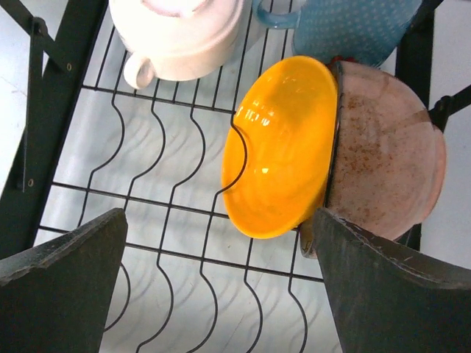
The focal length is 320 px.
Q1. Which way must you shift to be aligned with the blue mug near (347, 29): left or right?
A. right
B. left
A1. A. right

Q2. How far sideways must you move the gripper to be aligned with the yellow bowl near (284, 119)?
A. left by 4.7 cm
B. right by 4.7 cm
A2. B. right by 4.7 cm

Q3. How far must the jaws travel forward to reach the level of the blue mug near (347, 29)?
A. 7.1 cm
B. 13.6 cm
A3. B. 13.6 cm

